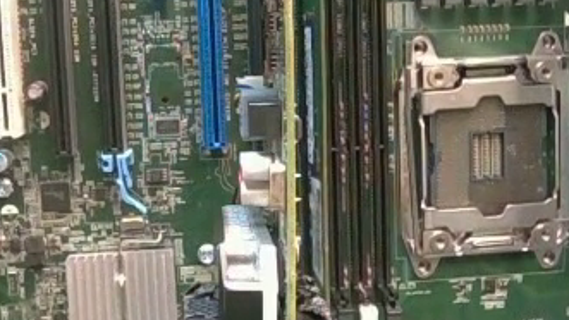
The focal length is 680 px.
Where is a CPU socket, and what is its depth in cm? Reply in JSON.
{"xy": [483, 123], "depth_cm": 28.5}
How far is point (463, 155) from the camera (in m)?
0.287
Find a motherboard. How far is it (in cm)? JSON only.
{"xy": [480, 238], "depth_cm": 28.8}
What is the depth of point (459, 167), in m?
0.287
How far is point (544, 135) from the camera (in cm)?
28.8
